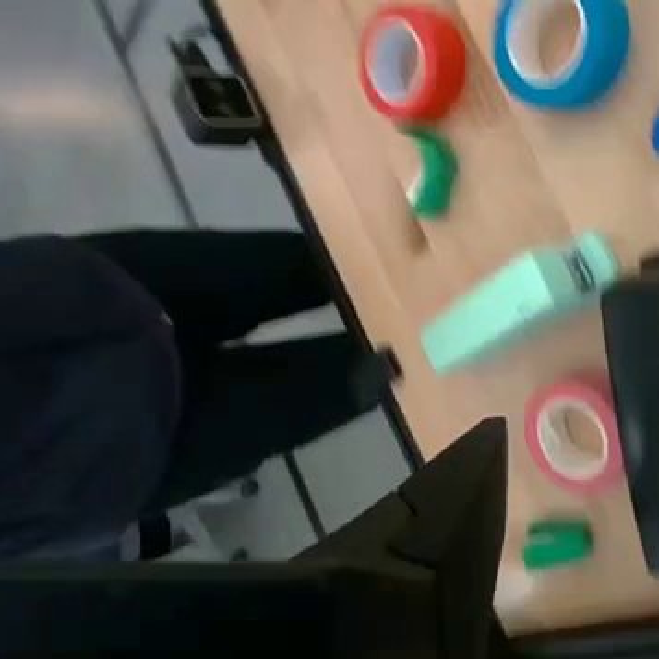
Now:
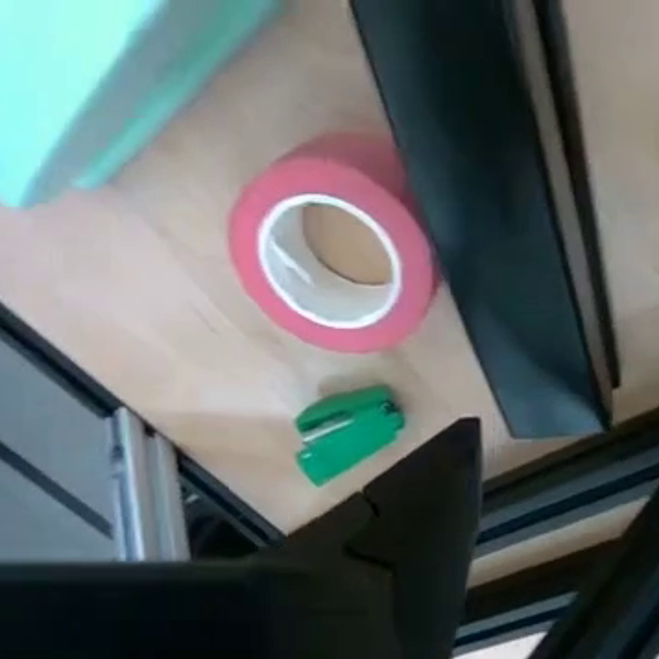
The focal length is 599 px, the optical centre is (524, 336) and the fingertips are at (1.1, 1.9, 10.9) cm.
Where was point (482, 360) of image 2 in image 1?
[635, 510]
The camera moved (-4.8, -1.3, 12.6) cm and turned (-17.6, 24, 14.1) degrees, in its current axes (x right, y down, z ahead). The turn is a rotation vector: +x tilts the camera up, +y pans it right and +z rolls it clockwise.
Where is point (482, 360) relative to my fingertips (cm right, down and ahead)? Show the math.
Same point in image 1: (635, 510)
Lens distortion: small
Without the rotation = (635, 510) rotated by (17.6, -24, -14.1) degrees = (397, 321)
Parallax in x = 397 − 482 = -85 px
Pixels from centre = 397 − 524 = -127 px
Depth = (focal length × move right − pixels from centre × move ahead) ÷ parallax = (599 × (-4.8) − (-127) × 12.6) ÷ (-85) = (-2875.2 − (-1600.2)) ÷ (-85) = -1275 ÷ (-85) = 15.0 cm
Right of the camera = (x − centre x) × depth ÷ focal length = (482 − 524) × 15.0 ÷ 599 = -1.1 cm
Down from the camera = (y − centre y) × depth ÷ focal length = (360 − 336) × 15.0 ÷ 599 = 0.6 cm
Offset = (right, down, depth) − fingertips = (-1.1, 0.6, 15.0) − (1.1, 1.9, 10.9) = (-2.2, -1.3, 4.1) cm
If I closed now, would that point be between the fingertips? no
